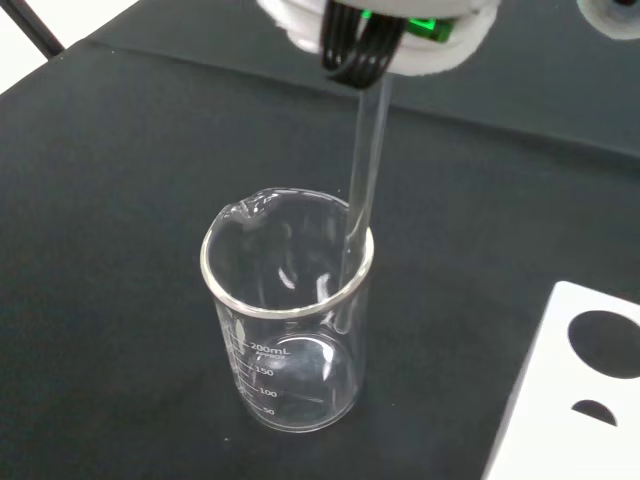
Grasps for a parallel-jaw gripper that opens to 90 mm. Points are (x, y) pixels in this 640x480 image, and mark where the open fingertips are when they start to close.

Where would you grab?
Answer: [[184, 303], [395, 280]]

